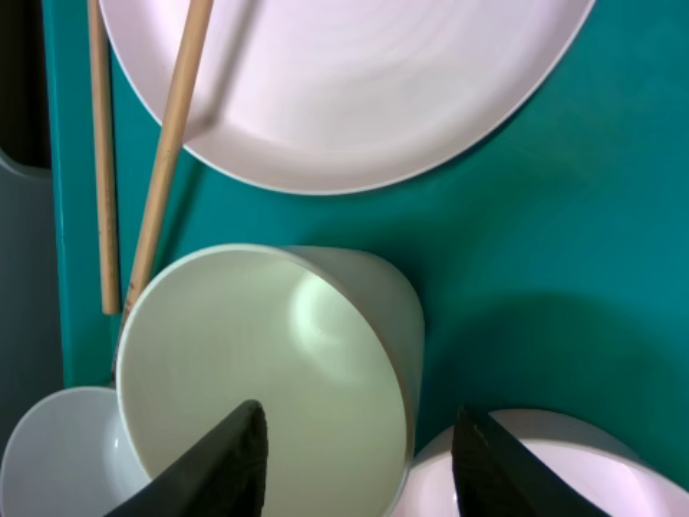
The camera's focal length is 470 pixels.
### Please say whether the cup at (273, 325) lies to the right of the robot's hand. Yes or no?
no

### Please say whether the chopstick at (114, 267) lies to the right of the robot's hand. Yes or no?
no

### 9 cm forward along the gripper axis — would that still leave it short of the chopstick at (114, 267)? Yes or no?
yes

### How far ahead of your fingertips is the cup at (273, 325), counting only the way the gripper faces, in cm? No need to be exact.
approx. 8 cm

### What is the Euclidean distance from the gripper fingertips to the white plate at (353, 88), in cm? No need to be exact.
approx. 13 cm

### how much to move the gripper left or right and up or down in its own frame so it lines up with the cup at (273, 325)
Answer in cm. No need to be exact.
3 cm to the left; 3 cm down

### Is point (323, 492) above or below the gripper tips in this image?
below

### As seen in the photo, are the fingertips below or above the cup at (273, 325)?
below

